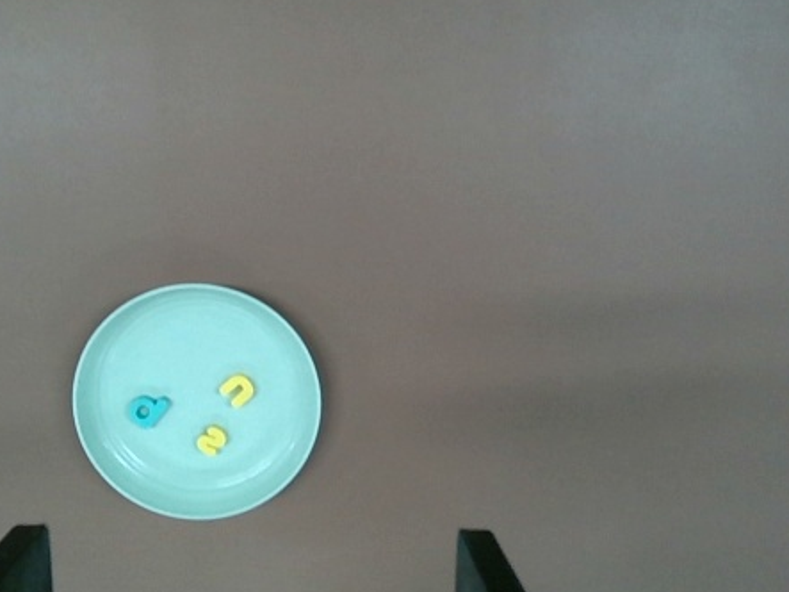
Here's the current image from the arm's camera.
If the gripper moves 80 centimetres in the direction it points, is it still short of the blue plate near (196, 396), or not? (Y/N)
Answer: N
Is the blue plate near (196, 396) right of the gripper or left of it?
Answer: left
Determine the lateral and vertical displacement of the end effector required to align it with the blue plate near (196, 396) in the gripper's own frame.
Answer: 7.5 centimetres left; 7.3 centimetres down
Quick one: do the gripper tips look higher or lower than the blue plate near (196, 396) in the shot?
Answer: lower
